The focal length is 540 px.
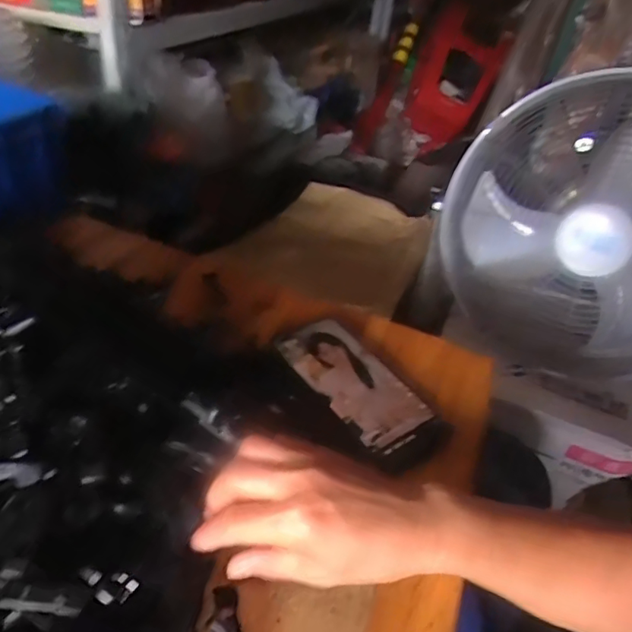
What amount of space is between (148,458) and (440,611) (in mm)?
199

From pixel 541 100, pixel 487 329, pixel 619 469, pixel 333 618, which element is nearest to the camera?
pixel 333 618

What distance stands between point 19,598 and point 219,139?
137.0 cm

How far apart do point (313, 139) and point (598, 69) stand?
1578 millimetres

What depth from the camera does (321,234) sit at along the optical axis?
136.5 cm

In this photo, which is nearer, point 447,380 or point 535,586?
point 535,586

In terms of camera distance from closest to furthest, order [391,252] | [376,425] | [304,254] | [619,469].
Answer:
[376,425]
[619,469]
[391,252]
[304,254]

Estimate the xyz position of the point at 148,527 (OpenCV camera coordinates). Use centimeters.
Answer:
(-9.5, 12.0, 30.5)

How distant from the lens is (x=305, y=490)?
11.27 inches

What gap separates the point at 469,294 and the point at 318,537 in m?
0.73

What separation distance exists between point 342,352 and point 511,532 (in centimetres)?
21.0

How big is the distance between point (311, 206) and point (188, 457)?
1.07 m

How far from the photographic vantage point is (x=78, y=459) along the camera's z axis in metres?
0.28

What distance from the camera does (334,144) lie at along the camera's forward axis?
7.488 feet

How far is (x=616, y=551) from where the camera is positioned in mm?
331

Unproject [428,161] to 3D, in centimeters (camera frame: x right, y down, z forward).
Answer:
(49.6, -68.4, 237.1)

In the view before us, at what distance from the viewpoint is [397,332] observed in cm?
52.7

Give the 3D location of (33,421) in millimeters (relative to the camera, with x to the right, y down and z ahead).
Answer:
(-143, 53, 271)

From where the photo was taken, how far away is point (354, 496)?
288 mm

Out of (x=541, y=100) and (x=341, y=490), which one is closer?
(x=341, y=490)

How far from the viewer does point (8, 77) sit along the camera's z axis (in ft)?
3.48

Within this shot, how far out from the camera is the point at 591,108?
690 mm

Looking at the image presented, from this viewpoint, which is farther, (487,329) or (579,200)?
(487,329)
